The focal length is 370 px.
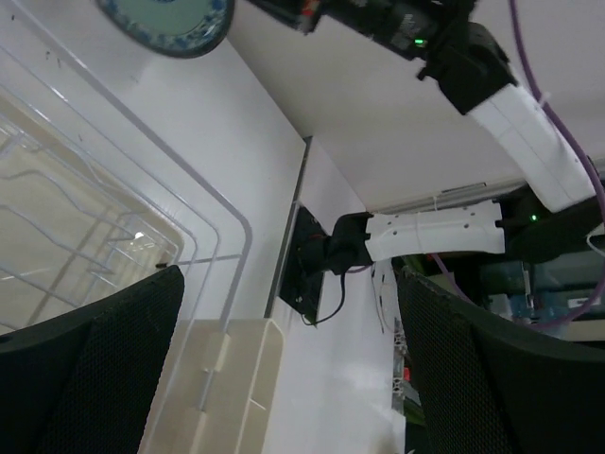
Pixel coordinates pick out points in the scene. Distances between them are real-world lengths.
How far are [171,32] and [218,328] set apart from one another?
254mm

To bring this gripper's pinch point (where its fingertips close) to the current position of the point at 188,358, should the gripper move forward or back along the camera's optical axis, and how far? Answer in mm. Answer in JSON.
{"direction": "forward", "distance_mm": 159}

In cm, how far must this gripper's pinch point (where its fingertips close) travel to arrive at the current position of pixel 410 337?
5.3

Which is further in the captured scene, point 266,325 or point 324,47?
point 324,47

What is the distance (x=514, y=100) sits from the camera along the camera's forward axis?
0.370 m

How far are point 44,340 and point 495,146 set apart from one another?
0.854m

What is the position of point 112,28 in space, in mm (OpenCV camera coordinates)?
(-229, -244, 445)

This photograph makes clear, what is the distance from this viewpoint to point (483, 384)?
0.075m

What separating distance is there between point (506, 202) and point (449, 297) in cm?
46.3

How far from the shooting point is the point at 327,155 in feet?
2.808

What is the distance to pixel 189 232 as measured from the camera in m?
0.475

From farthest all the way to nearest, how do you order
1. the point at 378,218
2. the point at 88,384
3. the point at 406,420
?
1. the point at 406,420
2. the point at 378,218
3. the point at 88,384

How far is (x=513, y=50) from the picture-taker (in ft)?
1.944

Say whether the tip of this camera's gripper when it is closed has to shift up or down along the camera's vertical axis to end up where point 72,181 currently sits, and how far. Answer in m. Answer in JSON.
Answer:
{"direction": "up", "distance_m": 0.064}

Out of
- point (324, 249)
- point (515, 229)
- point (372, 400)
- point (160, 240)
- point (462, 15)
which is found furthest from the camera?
point (372, 400)

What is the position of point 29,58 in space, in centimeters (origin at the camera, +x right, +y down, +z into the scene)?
(-26.6, -16.8, 35.9)

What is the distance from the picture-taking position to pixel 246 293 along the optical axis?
1.811 feet

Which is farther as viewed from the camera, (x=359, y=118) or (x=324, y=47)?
(x=359, y=118)

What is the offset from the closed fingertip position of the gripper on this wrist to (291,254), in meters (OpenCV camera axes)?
(-0.013, 0.026, 0.504)

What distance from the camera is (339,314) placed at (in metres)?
0.769

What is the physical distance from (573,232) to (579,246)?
5.2 centimetres

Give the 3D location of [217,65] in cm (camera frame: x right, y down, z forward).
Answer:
(-13.7, -26.7, 59.9)

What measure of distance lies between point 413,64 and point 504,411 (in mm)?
693

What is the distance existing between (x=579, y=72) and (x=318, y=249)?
1.708 feet

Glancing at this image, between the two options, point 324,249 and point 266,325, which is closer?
point 266,325

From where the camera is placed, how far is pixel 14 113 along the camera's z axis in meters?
0.313

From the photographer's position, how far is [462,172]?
33.13 inches
